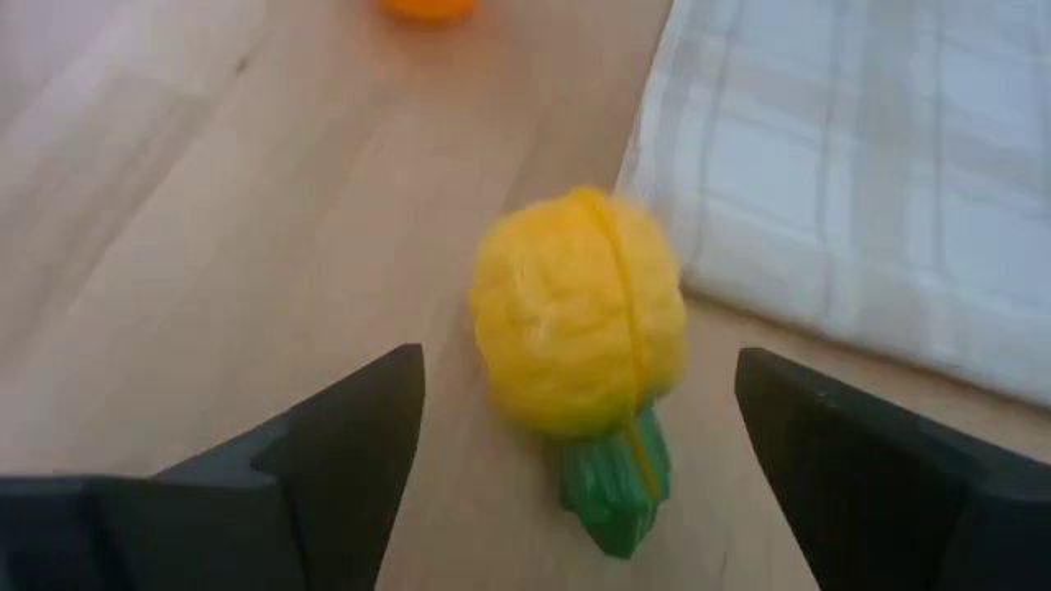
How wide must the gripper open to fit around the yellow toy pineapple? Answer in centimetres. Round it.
4
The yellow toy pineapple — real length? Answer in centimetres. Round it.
8
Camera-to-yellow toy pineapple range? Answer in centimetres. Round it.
11
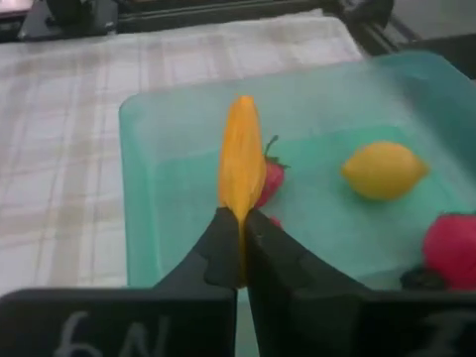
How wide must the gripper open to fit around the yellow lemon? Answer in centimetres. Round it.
5
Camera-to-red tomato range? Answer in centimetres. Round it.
19
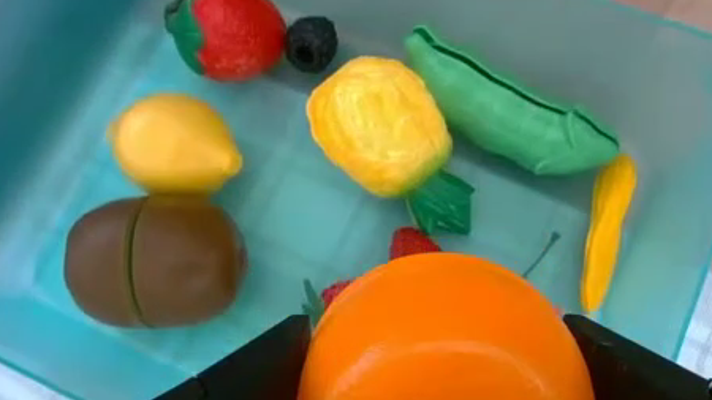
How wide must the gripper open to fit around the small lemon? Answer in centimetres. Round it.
4
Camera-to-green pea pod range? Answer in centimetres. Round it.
20
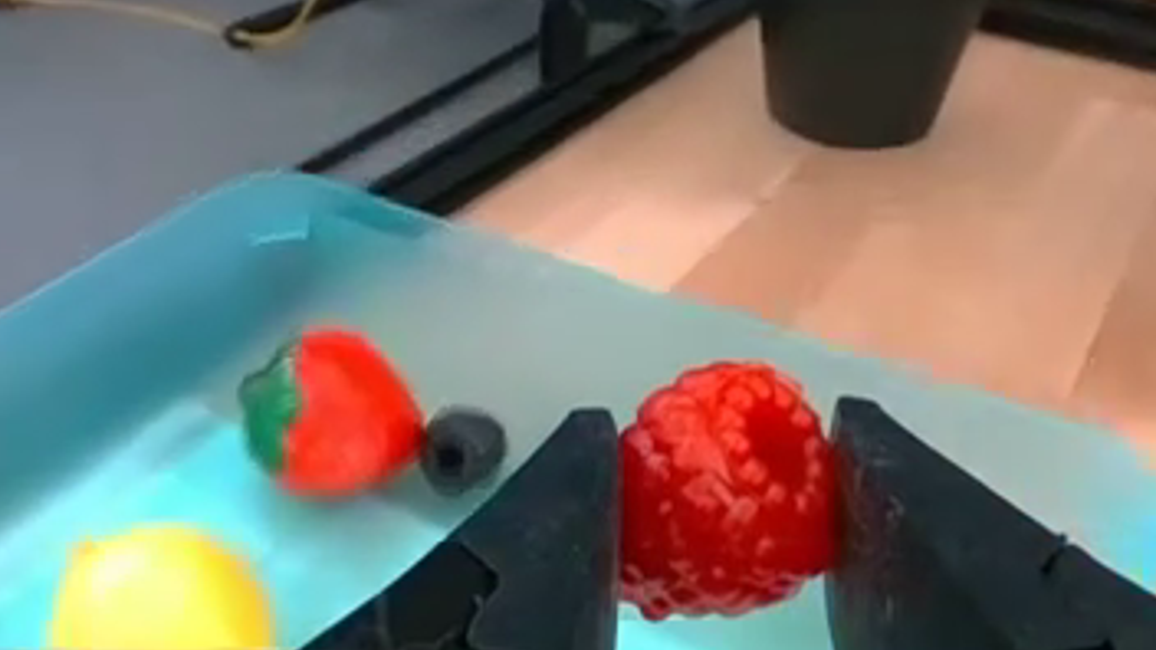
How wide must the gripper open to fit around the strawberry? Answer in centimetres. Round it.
4
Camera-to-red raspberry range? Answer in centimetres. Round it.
10
